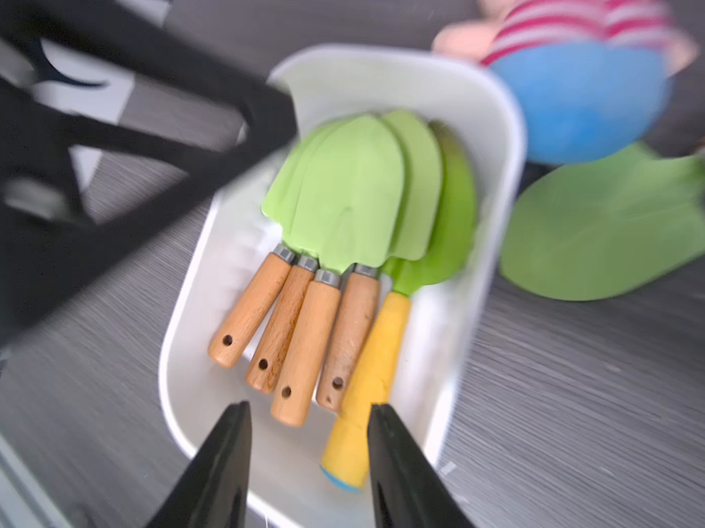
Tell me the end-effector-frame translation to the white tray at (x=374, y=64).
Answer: right 3.4 centimetres / up 7.6 centimetres / forward 16.8 centimetres
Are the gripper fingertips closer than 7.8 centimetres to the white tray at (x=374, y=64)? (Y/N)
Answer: N
